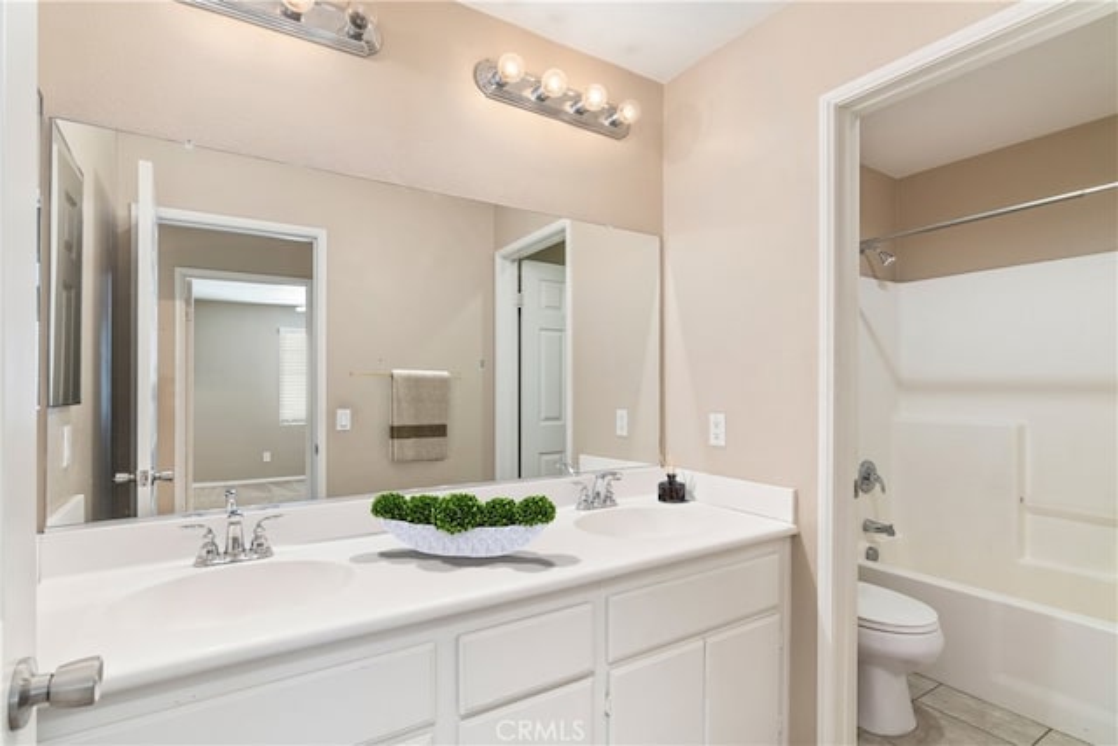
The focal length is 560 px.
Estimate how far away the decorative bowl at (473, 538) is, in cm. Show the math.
Opposite edges: (380, 523), (545, 528)
Real span ≈ 38.9 cm
Span in the image = √((545 − 380)² + (528 − 523)²) = 165 px
Distance from the camera = focal length × real span ÷ span in the image = 560 × 38.9 ÷ 165 = 132.0 cm
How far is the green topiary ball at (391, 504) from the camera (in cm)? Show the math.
Opposite edges: (370, 506), (408, 506)
Real span ≈ 9.3 cm
Span in the image = 408 − 370 = 38 px
Distance from the camera = focal length × real span ÷ span in the image = 560 × 9.3 ÷ 38 = 137.1 cm
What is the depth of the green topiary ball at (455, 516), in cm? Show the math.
Opposite edges: (433, 512), (483, 512)
Real span ≈ 11.5 cm
Span in the image = 483 − 433 = 50 px
Distance from the camera = focal length × real span ÷ span in the image = 560 × 11.5 ÷ 50 = 128.8 cm
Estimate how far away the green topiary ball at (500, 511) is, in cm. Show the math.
Opposite edges: (483, 511), (516, 511)
Real span ≈ 7.8 cm
Span in the image = 516 − 483 = 33 px
Distance from the camera = focal length × real span ÷ span in the image = 560 × 7.8 ÷ 33 = 132.4 cm
